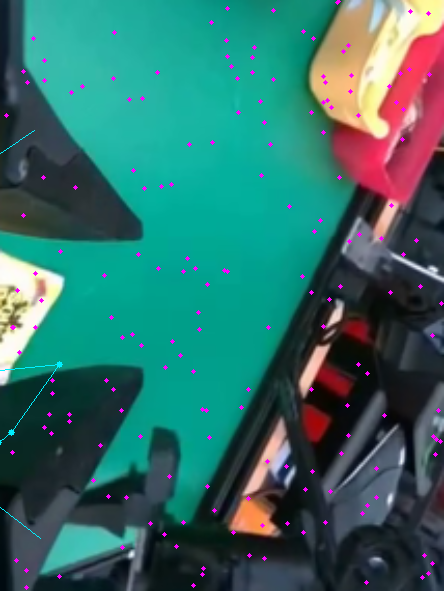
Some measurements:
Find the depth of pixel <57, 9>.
~24.2 cm
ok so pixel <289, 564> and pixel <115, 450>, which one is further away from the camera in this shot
pixel <115, 450>
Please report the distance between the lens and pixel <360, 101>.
~40.5 cm
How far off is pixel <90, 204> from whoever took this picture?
~7.6 cm
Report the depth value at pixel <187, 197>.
~38.4 cm
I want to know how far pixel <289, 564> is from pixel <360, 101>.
~36.2 cm
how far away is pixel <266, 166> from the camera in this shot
~44.8 cm
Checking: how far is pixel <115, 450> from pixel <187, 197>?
~24.4 cm
